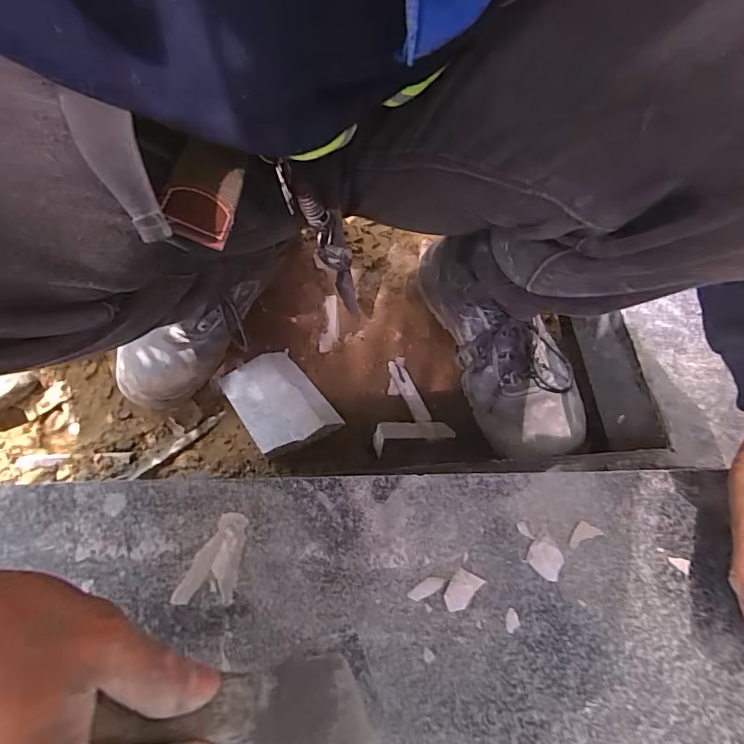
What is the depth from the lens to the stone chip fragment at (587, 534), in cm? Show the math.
Edge pixels: (568, 545), (602, 531)
Real span across the line of sight ≈ 2.3 cm
Apparent span = √((602 - 568)² + (545 - 531)²) = 37 px
Focal length ≈ 470 px
Distance = focal length · real span / apparent span = 470 · 2.3 / 37 = 29.2 cm
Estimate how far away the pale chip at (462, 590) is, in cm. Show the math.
Edge pixels: (476, 575), (448, 611)
Real span across the line of sight ≈ 2.7 cm
Apparent span = √((476 - 448)² + (611 - 575)²) = 46 px
Distance = focal length · real span / apparent span = 470 · 2.7 / 46 = 27.6 cm
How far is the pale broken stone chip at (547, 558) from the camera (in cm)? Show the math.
Edge pixels: (529, 546), (561, 570)
Real span across the line of sight ≈ 2.4 cm
Apparent span = √((561 - 529)² + (570 - 546)²) = 40 px
Distance = focal length · real span / apparent span = 470 · 2.4 / 40 = 28.2 cm
